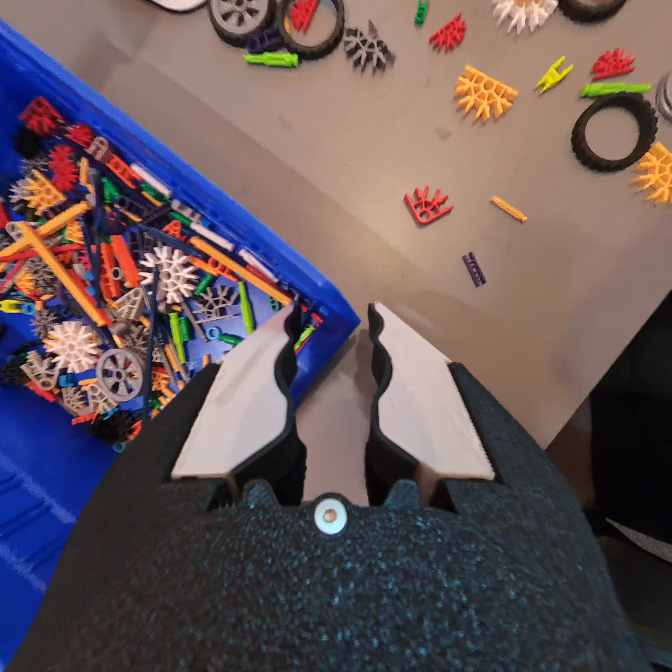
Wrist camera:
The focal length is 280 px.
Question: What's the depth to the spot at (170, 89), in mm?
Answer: 201 mm

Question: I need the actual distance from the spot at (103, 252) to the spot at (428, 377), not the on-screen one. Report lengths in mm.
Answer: 237 mm

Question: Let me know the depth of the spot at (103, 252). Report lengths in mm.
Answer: 201 mm

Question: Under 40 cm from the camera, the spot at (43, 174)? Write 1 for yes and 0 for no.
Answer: 1

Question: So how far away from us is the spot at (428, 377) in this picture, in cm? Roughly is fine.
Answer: 9 cm

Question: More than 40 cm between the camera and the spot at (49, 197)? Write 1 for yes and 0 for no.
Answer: 0

